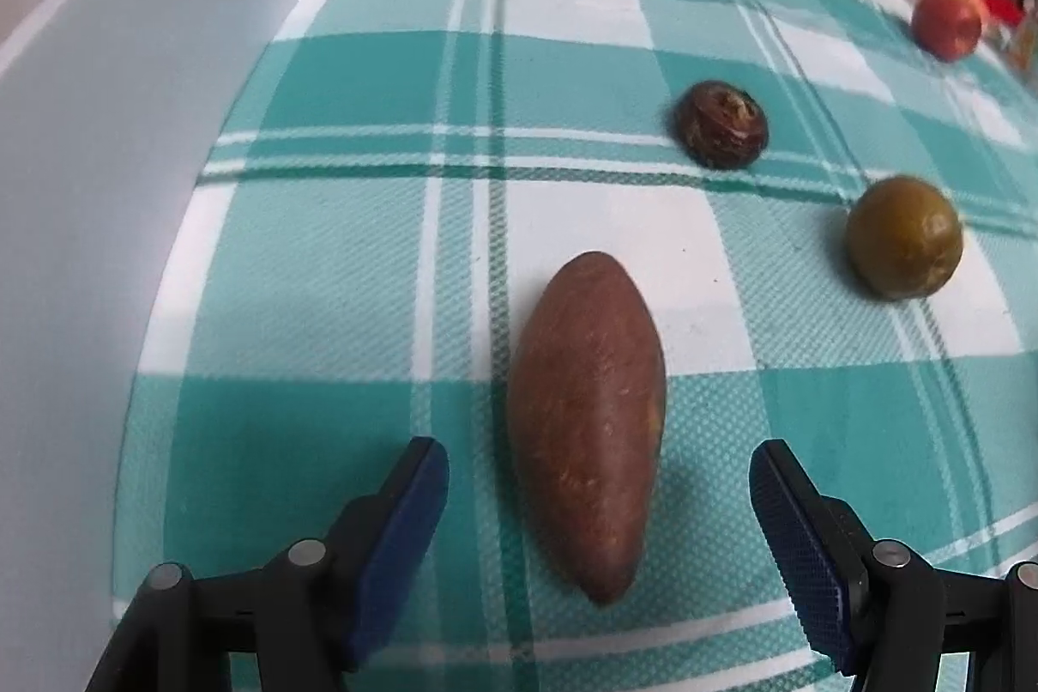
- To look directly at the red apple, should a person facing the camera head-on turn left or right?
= left
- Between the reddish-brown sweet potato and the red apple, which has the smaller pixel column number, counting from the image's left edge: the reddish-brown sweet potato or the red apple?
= the reddish-brown sweet potato
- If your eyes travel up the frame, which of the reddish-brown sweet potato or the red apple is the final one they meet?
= the red apple
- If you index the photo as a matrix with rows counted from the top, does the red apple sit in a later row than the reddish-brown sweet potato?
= no
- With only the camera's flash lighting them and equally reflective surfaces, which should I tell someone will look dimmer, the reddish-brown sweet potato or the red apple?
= the red apple
